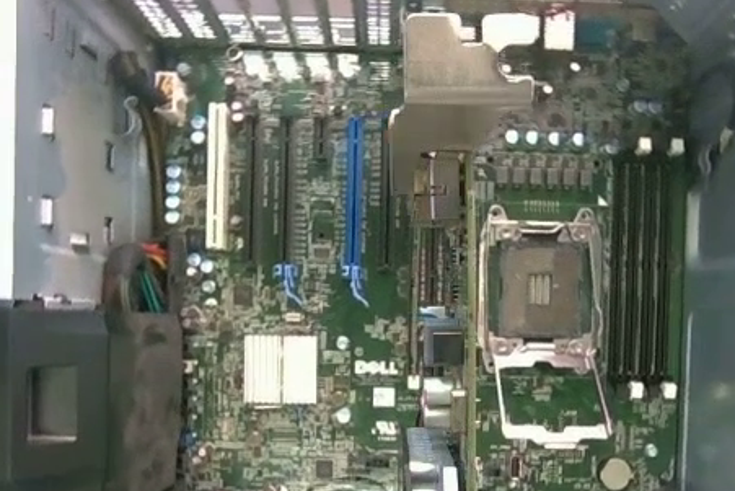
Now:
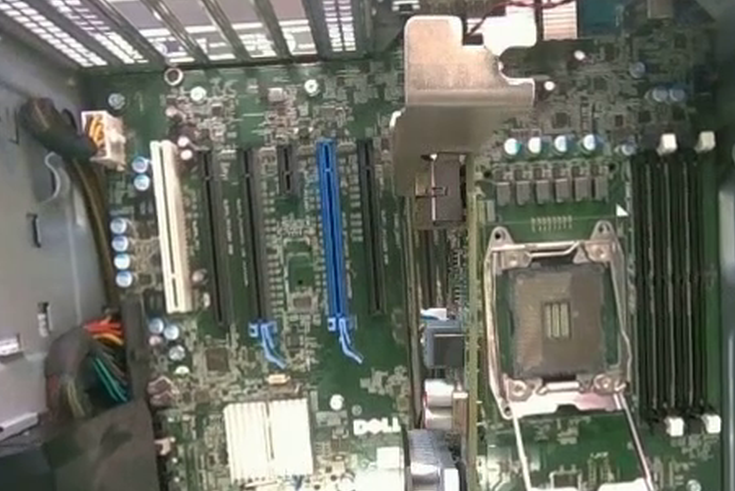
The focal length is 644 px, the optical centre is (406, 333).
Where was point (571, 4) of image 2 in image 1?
[569, 20]
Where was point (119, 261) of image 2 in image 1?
[170, 201]
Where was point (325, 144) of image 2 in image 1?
[355, 120]
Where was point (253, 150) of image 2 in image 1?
[293, 120]
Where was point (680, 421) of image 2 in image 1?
[641, 385]
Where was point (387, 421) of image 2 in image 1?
[384, 364]
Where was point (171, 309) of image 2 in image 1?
[210, 244]
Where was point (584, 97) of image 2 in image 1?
[576, 103]
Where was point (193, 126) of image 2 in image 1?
[245, 96]
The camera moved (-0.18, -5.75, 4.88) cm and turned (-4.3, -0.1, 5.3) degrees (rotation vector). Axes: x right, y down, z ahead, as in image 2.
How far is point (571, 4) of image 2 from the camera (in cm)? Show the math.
In image 1: (569, 20)
Lens distortion: small
Without the rotation = (569, 20) rotated by (4.3, 0.1, -5.3) degrees = (544, -57)
Disparity in y = -57 - 4 = -61 px
Pixels from centre = -57 - 333 = -390 px
Depth = (focal length × move down - pixels from centre × move ahead) / disparity = (644 × (-5.75) - (-390) × 4.88) / (-61) = (-3703 - (-1903.2)) / (-61) = -1799.8 / (-61) = 29.5 cm
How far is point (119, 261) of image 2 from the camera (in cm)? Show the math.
In image 1: (170, 201)
Lens distortion: small
Without the rotation = (170, 201) rotated by (4.3, 0.1, -5.3) degrees = (154, 173)
Disparity in y = 173 - 261 = -88 px
Pixels from centre = 173 - 333 = -160 px
Depth = (focal length × move down - pixels from centre × move ahead) / disparity = (644 × (-5.75) - (-160) × 4.88) / (-88) = (-3703 - (-780.8)) / (-88) = -2922.2 / (-88) = 33.2 cm
